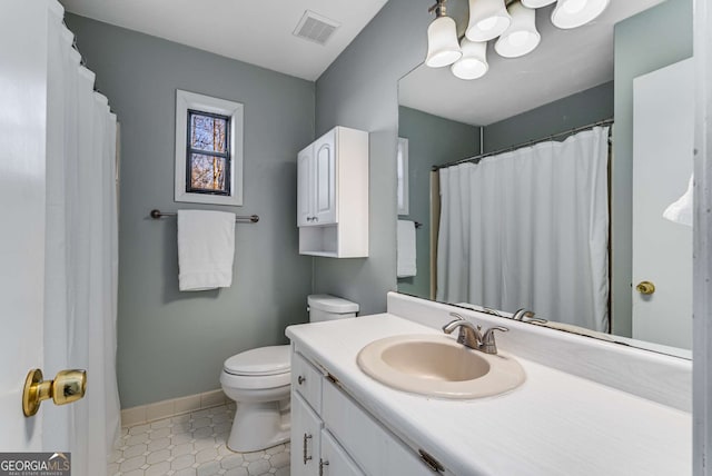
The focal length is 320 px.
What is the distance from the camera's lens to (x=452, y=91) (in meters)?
1.36

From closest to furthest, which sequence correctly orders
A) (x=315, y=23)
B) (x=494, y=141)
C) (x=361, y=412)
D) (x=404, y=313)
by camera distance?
(x=361, y=412) < (x=494, y=141) < (x=404, y=313) < (x=315, y=23)

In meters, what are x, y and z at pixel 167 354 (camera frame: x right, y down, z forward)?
(-1.22, 0.75, 2.08)

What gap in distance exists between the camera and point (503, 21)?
113 centimetres

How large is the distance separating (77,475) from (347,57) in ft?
8.00

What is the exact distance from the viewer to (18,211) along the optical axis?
436 mm

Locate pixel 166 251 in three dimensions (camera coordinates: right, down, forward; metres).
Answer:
(-1.24, 0.09, 2.09)

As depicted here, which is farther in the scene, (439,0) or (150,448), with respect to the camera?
(150,448)

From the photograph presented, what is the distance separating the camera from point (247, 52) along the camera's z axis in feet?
7.29

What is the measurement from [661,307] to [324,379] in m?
0.93

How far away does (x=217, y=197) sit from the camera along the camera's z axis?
221 centimetres

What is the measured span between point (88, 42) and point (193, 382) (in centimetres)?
218

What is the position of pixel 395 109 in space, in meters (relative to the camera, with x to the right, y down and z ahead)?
(0.21, -0.68, 1.69)

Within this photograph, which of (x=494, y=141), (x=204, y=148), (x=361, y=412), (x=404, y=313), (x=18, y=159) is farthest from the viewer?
(x=204, y=148)

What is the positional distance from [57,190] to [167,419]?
1.73 metres

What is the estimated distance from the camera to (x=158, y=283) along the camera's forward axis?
6.76 ft

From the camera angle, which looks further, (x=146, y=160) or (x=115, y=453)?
(x=146, y=160)

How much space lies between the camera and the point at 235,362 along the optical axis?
5.91 ft

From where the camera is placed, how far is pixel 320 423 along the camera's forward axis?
1.05m

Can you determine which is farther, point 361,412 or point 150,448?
point 150,448

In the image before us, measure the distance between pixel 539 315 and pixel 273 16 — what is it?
6.70 feet

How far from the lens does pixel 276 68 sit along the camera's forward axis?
240cm

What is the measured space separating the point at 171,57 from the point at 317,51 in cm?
95
